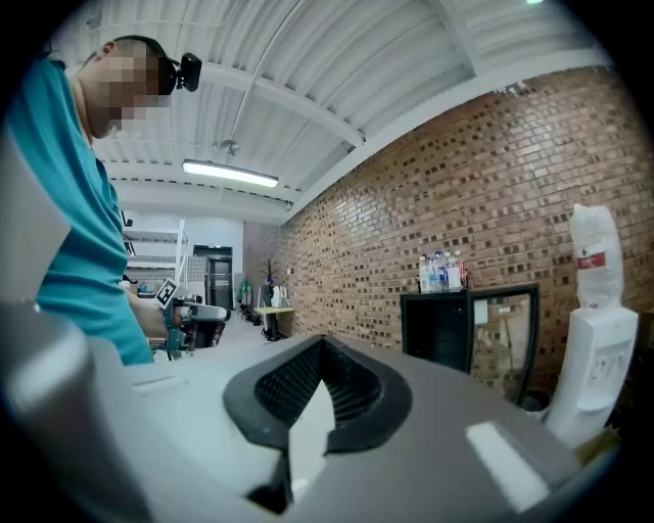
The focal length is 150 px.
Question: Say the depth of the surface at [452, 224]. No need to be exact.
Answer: 102 centimetres

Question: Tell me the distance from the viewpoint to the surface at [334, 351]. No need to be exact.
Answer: 9 centimetres

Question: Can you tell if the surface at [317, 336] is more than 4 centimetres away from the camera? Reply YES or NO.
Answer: YES

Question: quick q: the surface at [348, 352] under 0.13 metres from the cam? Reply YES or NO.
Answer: YES

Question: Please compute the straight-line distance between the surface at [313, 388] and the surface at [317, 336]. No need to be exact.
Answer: 4 centimetres

